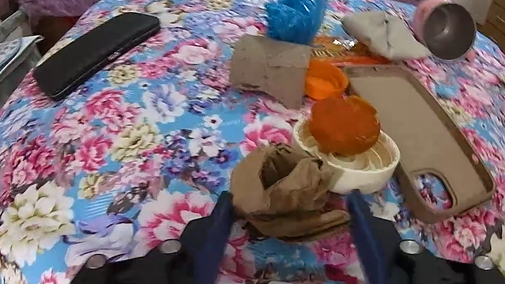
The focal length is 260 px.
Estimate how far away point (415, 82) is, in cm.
22.2
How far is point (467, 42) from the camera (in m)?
0.264
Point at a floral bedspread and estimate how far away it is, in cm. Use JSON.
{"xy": [110, 169], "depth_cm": 13.3}
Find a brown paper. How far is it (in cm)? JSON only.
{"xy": [273, 67], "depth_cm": 17.5}
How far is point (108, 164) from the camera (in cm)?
13.6
